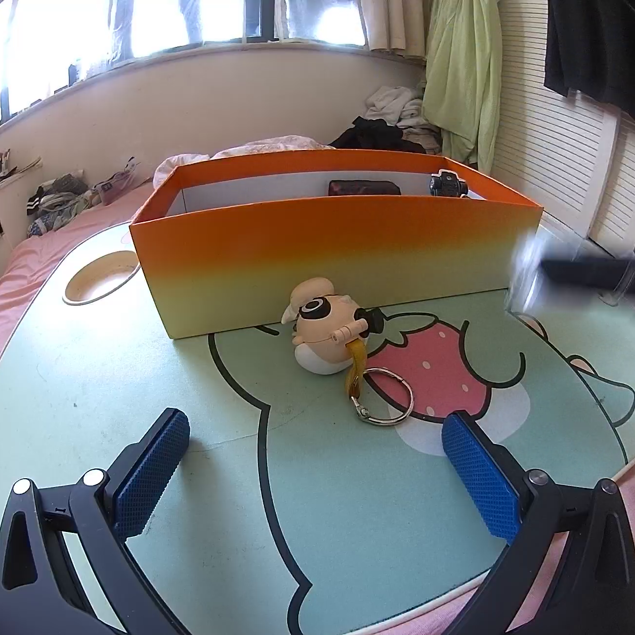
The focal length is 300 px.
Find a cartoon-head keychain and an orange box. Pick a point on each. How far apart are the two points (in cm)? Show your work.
Cartoon-head keychain: at (333, 327), depth ~ 11.3 cm
Orange box: at (230, 232), depth ~ 11.8 cm
Offset in the image plane ~ 5.8 cm
Depth offset = 11.8 - 11.3 = 0.5 cm
Straight-line distance = sqrt(offset in the image plane**2 + depth offset**2) = sqrt(5.8**2 + 0.5**2) = 5.8 cm
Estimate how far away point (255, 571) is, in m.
0.071
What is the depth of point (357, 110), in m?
1.075
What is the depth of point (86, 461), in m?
0.092
